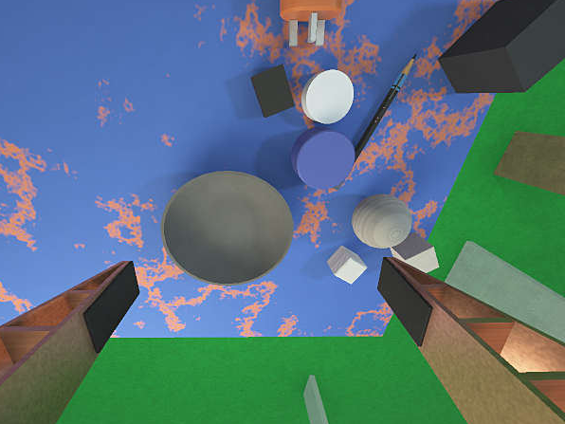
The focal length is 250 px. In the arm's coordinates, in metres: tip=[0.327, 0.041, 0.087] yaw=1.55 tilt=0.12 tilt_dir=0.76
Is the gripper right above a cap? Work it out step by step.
Cap: at (327, 97)
Where the gripper would land: (244, 172)
Gap right in the image ≈ 0.075 m
Gap up in the image ≈ 0.060 m
Image right, in the arm's axes = (cos(yaw), sin(yaw)) = (cos(1.55), sin(1.55)) = (0.021, 1.000)
Image up, in the arm's axes = (-sin(yaw), cos(yaw)) = (-1.000, 0.021)
Move = gap right · image right + gap up · image up = 0.075 · (0.021, 1.000) + 0.060 · (-1.000, 0.021) = (-0.058, 0.076) m
Target = tip + move = (0.327, 0.041) + (-0.058, 0.076) = (0.269, 0.117) m
Length of the move = √((-0.058)² + 0.076²) = 0.096 m
Lined up (within 0.02 m)? 0.096 ≥ 0.02, so no
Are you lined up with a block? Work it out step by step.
Block: at (272, 91)
Where the gripper would land: (244, 172)
Gap right in the image ≈ 0.028 m
Gap up in the image ≈ 0.065 m
Image right, in the arm's axes = (cos(yaw), sin(yaw)) = (cos(1.55), sin(1.55)) = (0.021, 1.000)
Image up, in the arm's axes = (-sin(yaw), cos(yaw)) = (-1.000, 0.021)
Move = gap right · image right + gap up · image up = 0.028 · (0.021, 1.000) + 0.065 · (-1.000, 0.021) = (-0.064, 0.029) m
Target = tip + move = (0.327, 0.041) + (-0.064, 0.029) = (0.263, 0.070) m
Length of the move = √((-0.064)² + 0.029²) = 0.070 m
Lined up (within 0.02 m)? 0.070 ≥ 0.02, so no
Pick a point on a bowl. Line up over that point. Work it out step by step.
Bowl: at (227, 228)
Where the gripper would land: (244, 172)
Gap right in the image ≈ -0.021 m
Gap up in the image ≈ -0.069 m
Image right, in the arm's axes = (cos(yaw), sin(yaw)) = (cos(1.55), sin(1.55)) = (0.021, 1.000)
Image up, in the arm's axes = (-sin(yaw), cos(yaw)) = (-1.000, 0.021)
Move = gap right · image right + gap up · image up = -0.021 · (0.021, 1.000) + (-0.069) · (-1.000, 0.021) = (0.069, -0.022) m
Target = tip + move = (0.327, 0.041) + (0.069, -0.022) = (0.396, 0.019) m
Length of the move = √(0.069² + (-0.022)²) = 0.072 m
Already lined up (within 0.02 m)? 0.072 ≥ 0.02, so no
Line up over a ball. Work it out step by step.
Ball: at (381, 221)
Where the gripper would land: (244, 172)
Gap right in the image ≈ 0.127 m
Gap up in the image ≈ -0.046 m
Image right, in the arm's axes = (cos(yaw), sin(yaw)) = (cos(1.55), sin(1.55)) = (0.021, 1.000)
Image up, in the arm's axes = (-sin(yaw), cos(yaw)) = (-1.000, 0.021)
Move = gap right · image right + gap up · image up = 0.127 · (0.021, 1.000) + (-0.046) · (-1.000, 0.021) = (0.049, 0.126) m
Target = tip + move = (0.327, 0.041) + (0.049, 0.126) = (0.376, 0.167) m
Length of the move = √(0.049² + 0.126²) = 0.135 m
Already lined up (within 0.02 m)? 0.135 ≥ 0.02, so no
